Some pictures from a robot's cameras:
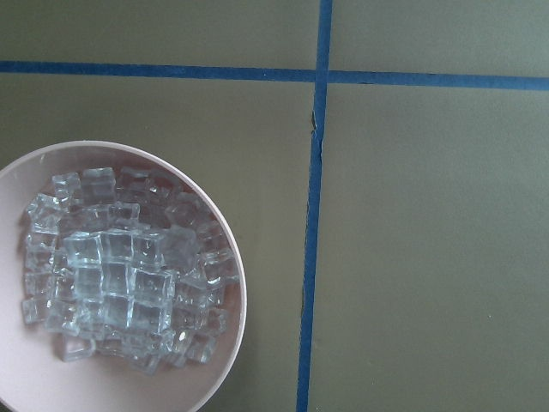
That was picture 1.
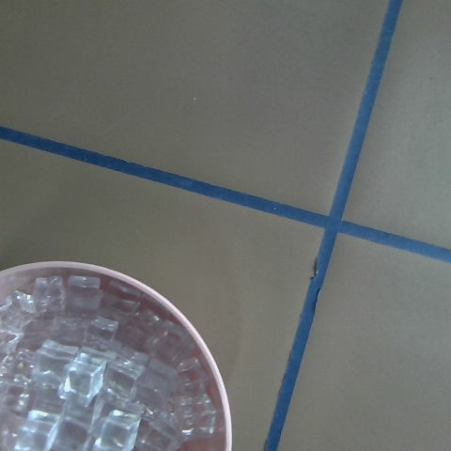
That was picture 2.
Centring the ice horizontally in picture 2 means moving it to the right.
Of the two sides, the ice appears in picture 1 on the left.
